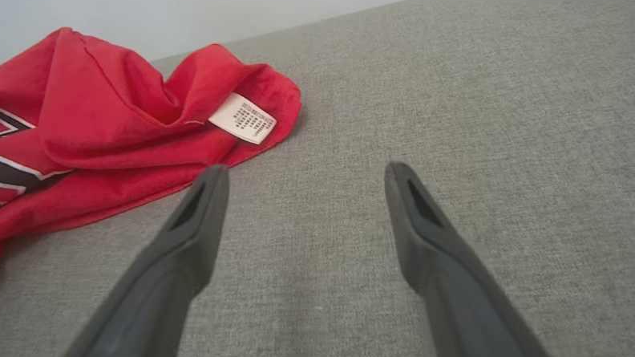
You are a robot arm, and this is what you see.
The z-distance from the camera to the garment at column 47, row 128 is 196 millimeters.
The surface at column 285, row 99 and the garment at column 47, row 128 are 121 millimeters apart.
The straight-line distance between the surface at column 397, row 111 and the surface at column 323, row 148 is 45 millimeters.
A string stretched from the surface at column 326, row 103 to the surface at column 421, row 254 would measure 163 millimeters.
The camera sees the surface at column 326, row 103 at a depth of 233 millimeters.
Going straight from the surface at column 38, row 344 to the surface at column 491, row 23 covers 309 millimeters.
